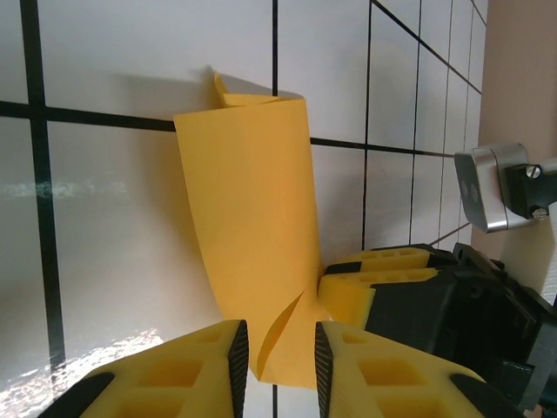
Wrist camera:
Ranking point (286, 272) and point (30, 367) by depth, the farther comes out as point (286, 272).
The depth of point (285, 284) is 6.8 inches.
Taking depth into account, point (286, 272) and point (329, 208) are 2.3 inches apart.
